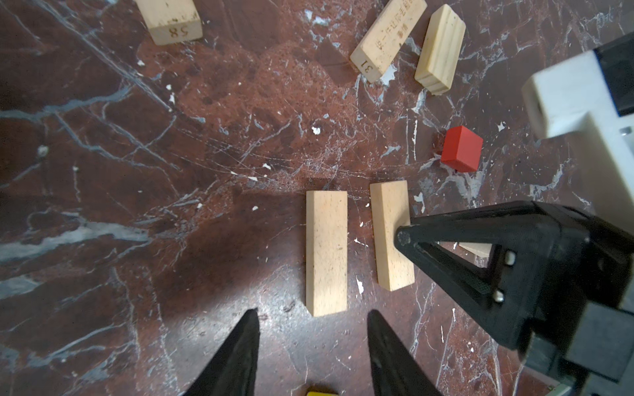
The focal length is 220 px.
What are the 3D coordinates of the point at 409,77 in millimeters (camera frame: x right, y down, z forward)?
(80, -96, 189)

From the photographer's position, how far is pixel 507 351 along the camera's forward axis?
25.1cm

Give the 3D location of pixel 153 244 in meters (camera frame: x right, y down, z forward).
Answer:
(-0.087, 0.023, 0.119)

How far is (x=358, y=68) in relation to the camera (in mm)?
168

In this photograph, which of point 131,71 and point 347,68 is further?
point 347,68

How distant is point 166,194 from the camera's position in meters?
0.12

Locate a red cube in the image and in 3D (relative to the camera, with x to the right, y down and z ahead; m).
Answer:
(461, 149), at (0.127, -0.039, 0.193)

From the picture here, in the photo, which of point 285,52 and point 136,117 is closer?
point 136,117

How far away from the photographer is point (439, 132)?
0.20 meters

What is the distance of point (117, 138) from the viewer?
0.11 metres

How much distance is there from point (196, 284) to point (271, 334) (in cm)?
5.6

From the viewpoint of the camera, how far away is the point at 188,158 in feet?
0.41

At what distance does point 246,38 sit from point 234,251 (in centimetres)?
12.2

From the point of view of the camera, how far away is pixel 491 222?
122 mm

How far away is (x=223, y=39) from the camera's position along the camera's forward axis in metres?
0.13

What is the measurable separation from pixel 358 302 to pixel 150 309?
133 mm

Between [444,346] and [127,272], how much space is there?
0.26 metres

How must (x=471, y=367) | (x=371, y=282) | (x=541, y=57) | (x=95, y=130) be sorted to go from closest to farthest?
(x=95, y=130) < (x=371, y=282) < (x=471, y=367) < (x=541, y=57)
